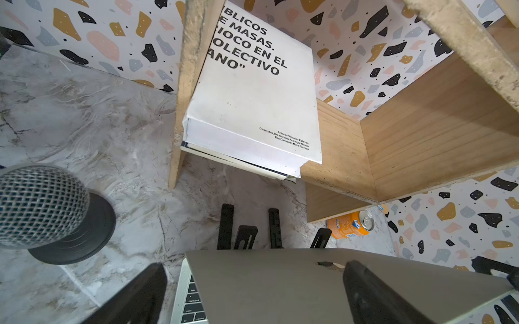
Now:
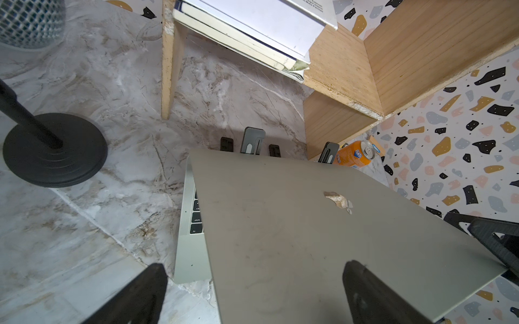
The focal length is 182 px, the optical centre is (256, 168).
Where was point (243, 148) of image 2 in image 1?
[237, 243]
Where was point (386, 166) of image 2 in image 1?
[390, 222]
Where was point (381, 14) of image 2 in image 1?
[378, 90]
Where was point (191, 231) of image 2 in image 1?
[183, 320]
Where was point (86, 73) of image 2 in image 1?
[107, 149]
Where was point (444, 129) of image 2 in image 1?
[448, 194]
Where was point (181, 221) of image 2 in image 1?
[174, 312]
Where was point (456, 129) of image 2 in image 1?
[460, 196]
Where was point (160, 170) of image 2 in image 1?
[161, 241]
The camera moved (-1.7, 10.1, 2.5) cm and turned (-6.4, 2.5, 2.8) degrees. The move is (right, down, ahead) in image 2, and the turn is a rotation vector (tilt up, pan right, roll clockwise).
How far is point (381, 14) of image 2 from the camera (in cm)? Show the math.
Same point in image 1: (378, 90)
Lens distortion: small, but non-square pixels can throw off triangulation
Depth ≈ 49.3 cm
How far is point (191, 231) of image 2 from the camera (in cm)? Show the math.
Same point in image 1: (183, 320)
Lens distortion: small, but non-square pixels can throw off triangulation
Depth ≈ 26.4 cm
